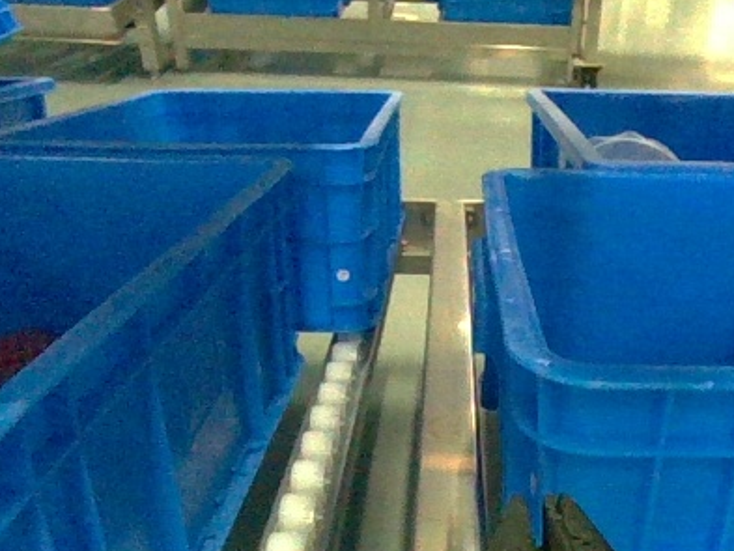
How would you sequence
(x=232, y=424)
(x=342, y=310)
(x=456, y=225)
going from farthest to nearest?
1. (x=456, y=225)
2. (x=342, y=310)
3. (x=232, y=424)

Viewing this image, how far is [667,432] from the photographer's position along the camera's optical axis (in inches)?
9.00

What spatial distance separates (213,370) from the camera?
42.0 cm

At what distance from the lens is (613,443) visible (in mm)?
236

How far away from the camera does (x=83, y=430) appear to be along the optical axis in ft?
0.868

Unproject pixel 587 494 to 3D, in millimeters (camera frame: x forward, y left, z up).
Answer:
(245, -75, -75)

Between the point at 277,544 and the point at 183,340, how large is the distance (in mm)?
134

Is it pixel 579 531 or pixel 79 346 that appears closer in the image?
pixel 579 531

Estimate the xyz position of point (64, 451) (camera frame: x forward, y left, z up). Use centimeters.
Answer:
(25.2, 9.6, -5.7)

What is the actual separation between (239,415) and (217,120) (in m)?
0.603

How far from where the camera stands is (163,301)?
33.8 centimetres

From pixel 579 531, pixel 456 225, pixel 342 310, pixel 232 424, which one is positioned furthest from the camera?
pixel 456 225

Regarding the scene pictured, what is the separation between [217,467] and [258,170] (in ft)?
0.777

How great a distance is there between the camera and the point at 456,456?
45.2 centimetres

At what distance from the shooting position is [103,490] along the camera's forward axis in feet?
0.924

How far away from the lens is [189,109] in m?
1.004

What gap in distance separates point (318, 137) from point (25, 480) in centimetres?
77.5

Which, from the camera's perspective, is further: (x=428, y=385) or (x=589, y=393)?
(x=428, y=385)

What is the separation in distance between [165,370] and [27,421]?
0.113 metres

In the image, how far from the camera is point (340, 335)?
0.681 meters

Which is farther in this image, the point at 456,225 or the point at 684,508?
the point at 456,225

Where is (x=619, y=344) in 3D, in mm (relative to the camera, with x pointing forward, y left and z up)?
(566, -195, -53)

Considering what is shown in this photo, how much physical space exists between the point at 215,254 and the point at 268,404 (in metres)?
0.155
